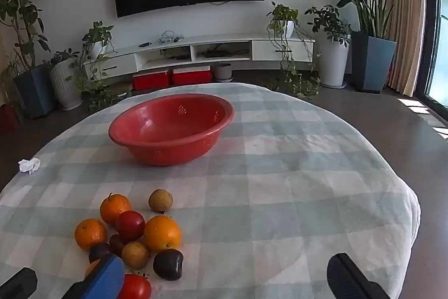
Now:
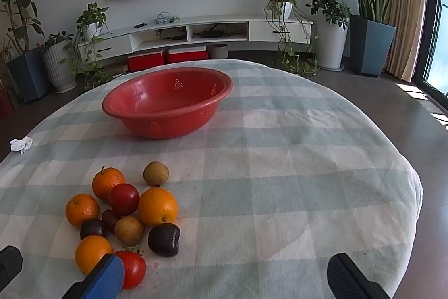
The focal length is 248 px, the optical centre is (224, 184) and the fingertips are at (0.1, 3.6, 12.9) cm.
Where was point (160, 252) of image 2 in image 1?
[164, 275]
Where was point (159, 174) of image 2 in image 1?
[163, 201]
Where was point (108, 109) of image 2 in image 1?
[114, 136]
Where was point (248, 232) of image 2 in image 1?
[247, 257]
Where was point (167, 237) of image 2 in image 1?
[171, 262]
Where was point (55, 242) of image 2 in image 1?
[65, 263]
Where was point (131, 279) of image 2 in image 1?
out of view
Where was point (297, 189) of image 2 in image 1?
[295, 214]
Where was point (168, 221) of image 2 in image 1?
[172, 247]
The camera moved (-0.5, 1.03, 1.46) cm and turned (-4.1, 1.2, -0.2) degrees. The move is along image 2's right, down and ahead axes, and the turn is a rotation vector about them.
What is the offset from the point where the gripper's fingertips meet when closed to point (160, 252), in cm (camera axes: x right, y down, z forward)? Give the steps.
In image 1: (164, 275)
Lens distortion: small
Corrected for the turn = (164, 275) rotated by (4.1, -1.2, 0.2) degrees = (160, 256)
Shift in y = 256 - 252 = 4 px, too small to triangulate
Depth ≈ 19.5 cm
Right of the camera ≈ -5.3 cm
Down from the camera ≈ 5.6 cm
From the fingertips = (right, down, depth) - fingertips = (-5.3, 5.6, 19.5) - (0.1, 3.6, 12.9) = (-5.4, 2.0, 6.6) cm
If I closed now, would that point be between the fingertips? no
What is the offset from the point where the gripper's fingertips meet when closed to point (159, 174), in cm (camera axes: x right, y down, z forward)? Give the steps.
In image 1: (163, 201)
Lens distortion: small
Corrected for the turn = (163, 201) rotated by (4.1, -1.2, 0.2) degrees = (158, 183)
Shift in y = 183 - 174 = 9 px, too small to triangulate
Depth ≈ 25.5 cm
Right of the camera ≈ -6.9 cm
Down from the camera ≈ -1.1 cm
From the fingertips = (right, down, depth) - fingertips = (-6.9, -1.1, 25.5) - (0.1, 3.6, 12.9) = (-7.0, -4.7, 12.6) cm
If I closed now, would that point be between the fingertips? no
